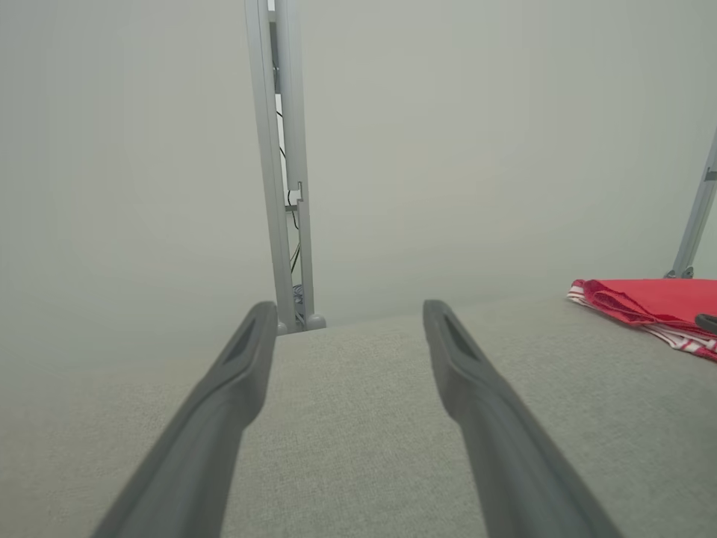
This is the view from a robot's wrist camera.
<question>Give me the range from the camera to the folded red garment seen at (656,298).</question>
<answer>approximately 44.0 centimeters</answer>
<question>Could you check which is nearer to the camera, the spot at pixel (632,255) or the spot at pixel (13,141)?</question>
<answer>the spot at pixel (13,141)</answer>
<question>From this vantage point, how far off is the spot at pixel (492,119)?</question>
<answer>approximately 70.3 centimeters</answer>
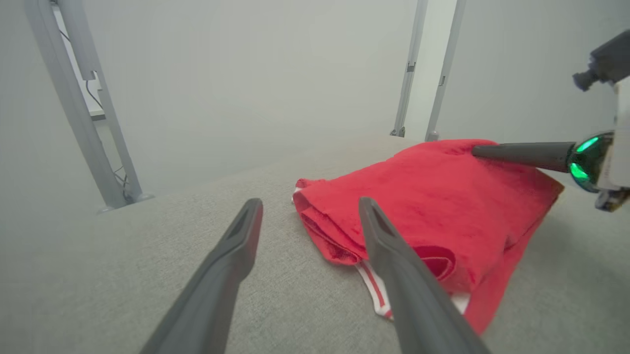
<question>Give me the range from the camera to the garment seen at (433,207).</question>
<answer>approximately 22.7 centimeters</answer>
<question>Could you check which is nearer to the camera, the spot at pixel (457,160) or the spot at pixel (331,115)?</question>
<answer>the spot at pixel (457,160)</answer>
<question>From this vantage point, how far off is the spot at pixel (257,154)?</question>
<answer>approximately 72.1 centimeters</answer>
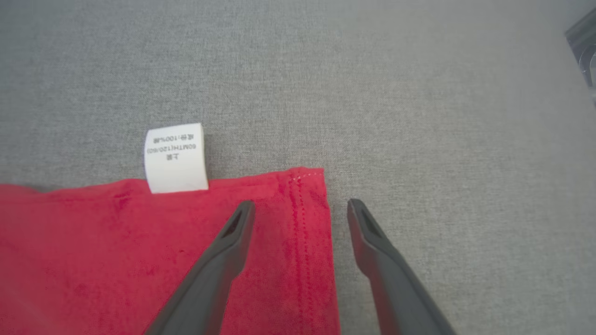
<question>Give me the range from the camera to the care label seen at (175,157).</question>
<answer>approximately 10.4 centimeters</answer>
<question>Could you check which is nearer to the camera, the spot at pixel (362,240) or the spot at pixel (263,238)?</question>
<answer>the spot at pixel (362,240)</answer>
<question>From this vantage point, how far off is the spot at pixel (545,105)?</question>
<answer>approximately 15.9 centimeters</answer>
